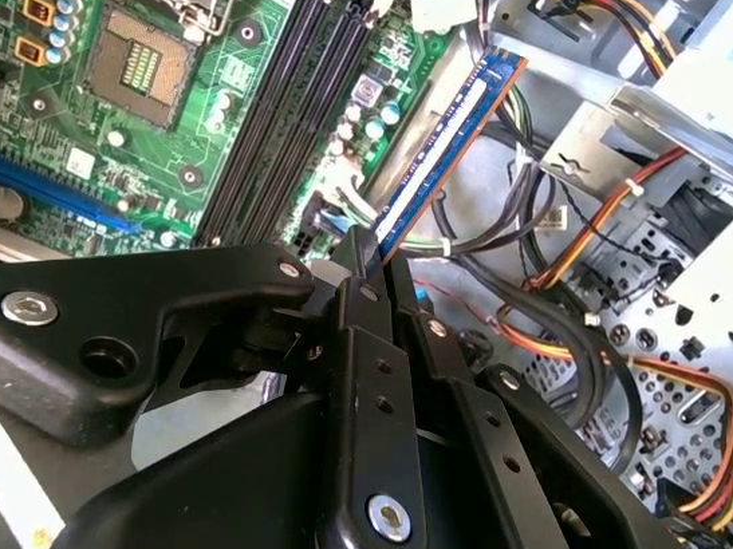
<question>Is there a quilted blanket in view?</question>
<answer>no</answer>
<question>Is the spot at pixel 663,177 more than 10 cm from where the picture was taken?</question>
<answer>yes</answer>
<question>At which pixel can you see the ram, and how far away, in centimetres? (Use "n/a" if it's out of view.)</question>
<answer>449,135, 13.9 cm</answer>
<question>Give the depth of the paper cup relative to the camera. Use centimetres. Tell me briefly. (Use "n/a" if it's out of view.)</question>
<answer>n/a</answer>
<question>I want to know how far the spot at pixel 327,161 is from the spot at pixel 164,75. Use centimetres. Tell me briefly.</question>
<answer>About 8.5 cm, straight-line.</answer>
